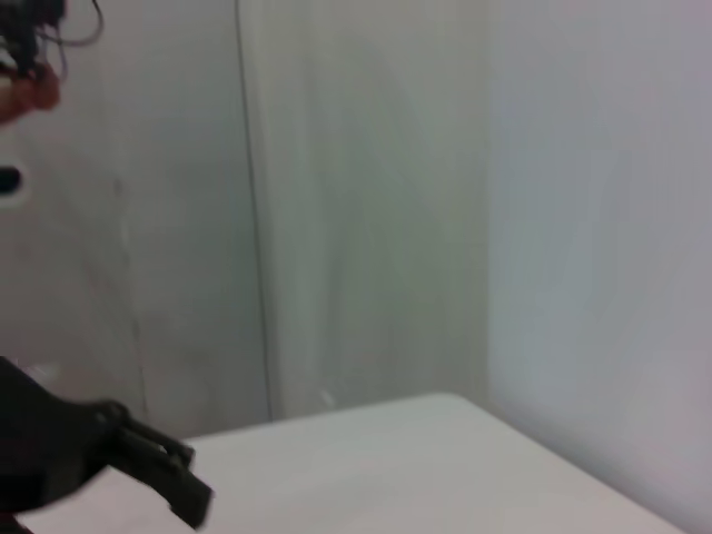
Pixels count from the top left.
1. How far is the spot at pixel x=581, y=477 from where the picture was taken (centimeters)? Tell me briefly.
From where the picture was taken, the spot at pixel x=581, y=477 is about 60.4 centimeters away.
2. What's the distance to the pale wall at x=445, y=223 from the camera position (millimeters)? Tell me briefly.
The pale wall at x=445, y=223 lies at roughly 800 millimeters from the camera.
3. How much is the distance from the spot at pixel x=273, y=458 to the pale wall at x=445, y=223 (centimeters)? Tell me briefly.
Going straight from the spot at pixel x=273, y=458 to the pale wall at x=445, y=223 covers 33.5 centimeters.
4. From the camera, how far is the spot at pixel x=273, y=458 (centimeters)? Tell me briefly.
The camera sees the spot at pixel x=273, y=458 at a depth of 65.7 centimeters.
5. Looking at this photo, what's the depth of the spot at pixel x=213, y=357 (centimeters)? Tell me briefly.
Looking through the camera, the spot at pixel x=213, y=357 is about 152.8 centimeters away.
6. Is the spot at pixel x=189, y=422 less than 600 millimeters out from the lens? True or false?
false
